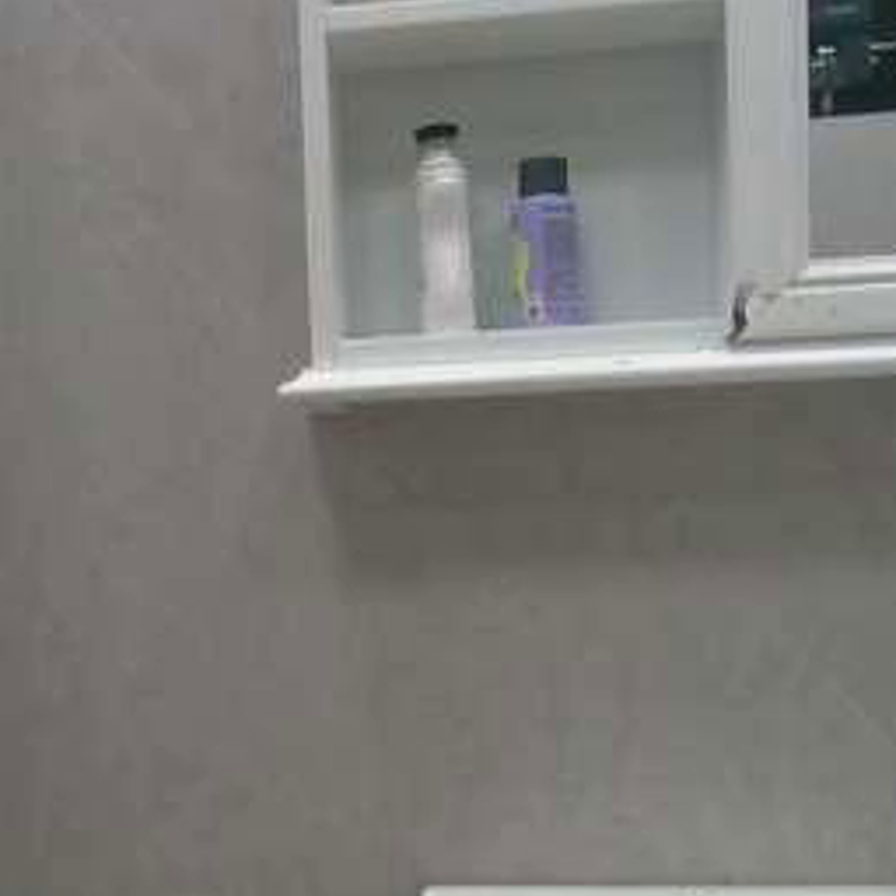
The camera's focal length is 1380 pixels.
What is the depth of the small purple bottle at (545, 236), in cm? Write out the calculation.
Actual span ≈ 10.8 cm
Endpoints: (540, 158), (552, 322)
Apparent span = √((552 − 540)² + (322 − 158)²) = 164 px
Depth = focal length × actual span / apparent span = 1380 × 10.8 / 164 = 90.9 cm
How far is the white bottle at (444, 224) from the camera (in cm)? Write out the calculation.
Actual span ≈ 13.5 cm
Endpoints: (442, 124), (448, 330)
Apparent span = √((448 − 442)² + (330 − 124)²) = 206 px
Depth = focal length × actual span / apparent span = 1380 × 13.5 / 206 = 90.4 cm
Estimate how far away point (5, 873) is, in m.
1.069
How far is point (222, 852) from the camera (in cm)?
104.0
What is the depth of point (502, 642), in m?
0.990
